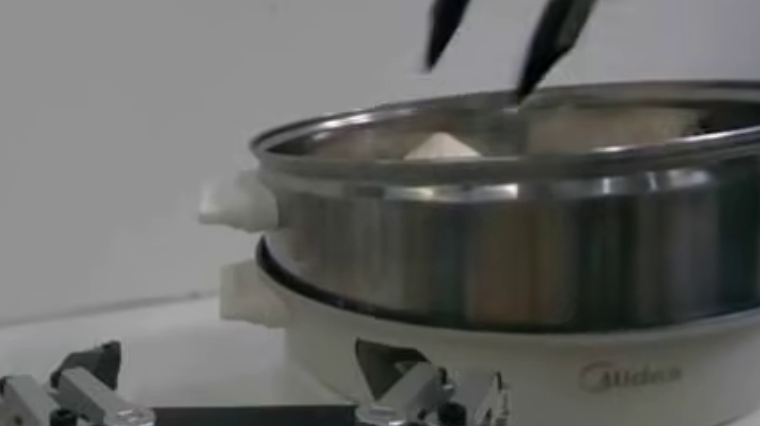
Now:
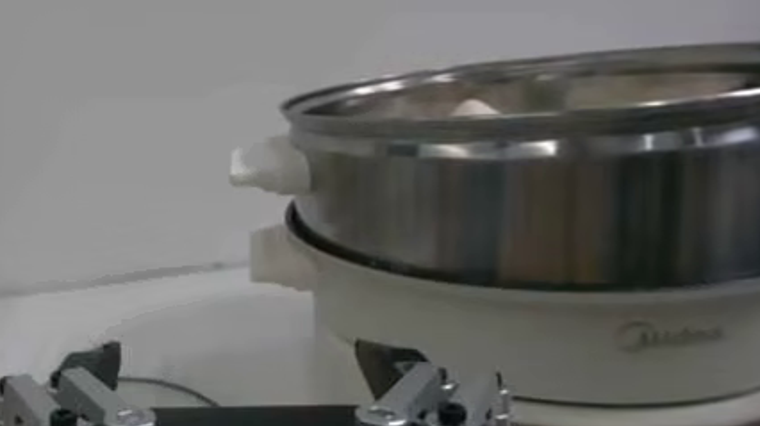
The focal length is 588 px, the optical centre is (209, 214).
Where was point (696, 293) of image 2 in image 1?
[656, 334]
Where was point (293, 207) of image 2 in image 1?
[263, 243]
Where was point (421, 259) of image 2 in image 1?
[389, 300]
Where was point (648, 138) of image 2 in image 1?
[606, 182]
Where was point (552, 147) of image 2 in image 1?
[515, 190]
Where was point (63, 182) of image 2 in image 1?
[37, 212]
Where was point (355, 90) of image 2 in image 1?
[324, 123]
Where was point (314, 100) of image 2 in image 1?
[283, 135]
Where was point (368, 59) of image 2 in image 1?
[341, 89]
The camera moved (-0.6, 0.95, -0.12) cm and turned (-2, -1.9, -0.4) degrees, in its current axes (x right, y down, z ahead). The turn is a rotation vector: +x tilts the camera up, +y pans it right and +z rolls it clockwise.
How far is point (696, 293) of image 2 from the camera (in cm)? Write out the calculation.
In image 1: (656, 334)
Lens distortion: too large to triangulate
Depth ≈ 21.7 cm
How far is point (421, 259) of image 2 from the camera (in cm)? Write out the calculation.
In image 1: (389, 300)
Lens distortion: small
Without the rotation = (389, 300) rotated by (2, 1.9, 0.4) degrees = (409, 281)
Parallax in y = 281 − 259 = 22 px
Pixels from centre = 281 − 214 = 67 px
Depth = (focal length × move down − pixels from centre × move ahead) / parallax = (588 × 0.95 − 67 × (-0.12)) / 22 = (558.6 − (-8.04)) / 22 = 566.64 / 22 = 25.8 cm
